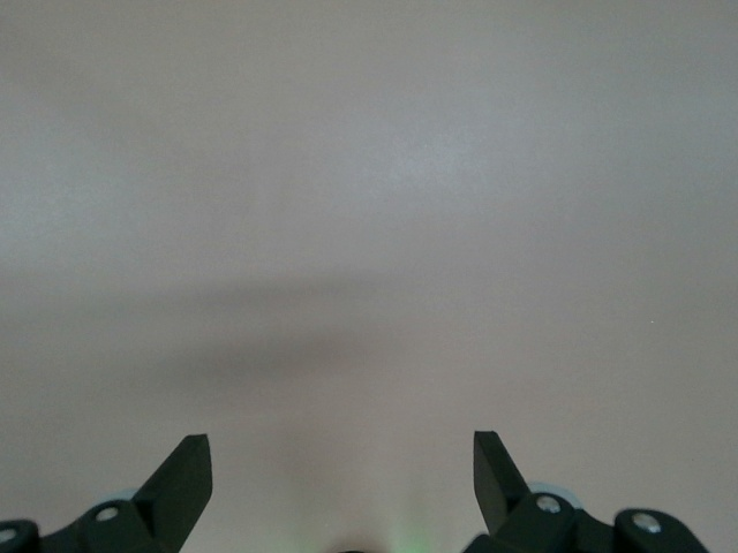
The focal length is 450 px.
Compare the point at x=141, y=45 with the point at x=534, y=484: which one is closer to the camera?
=> The point at x=141, y=45 is in front.
What's the z-distance of the point at x=464, y=301 from the camera (m)?
=> I'd say 0.651 m.
Tell me the distance from the camera to the point at x=61, y=202. (in m)
=> The depth is 0.629 m.
What is the depth value of the point at x=521, y=275 (m)?
=> It's about 0.644 m away.
I'd like the distance from the camera to the point at x=59, y=205. (in m)
=> It's 0.629 m away.
Give the depth of the point at x=240, y=395 relative to the camera. (in m)
=> Around 0.674 m.
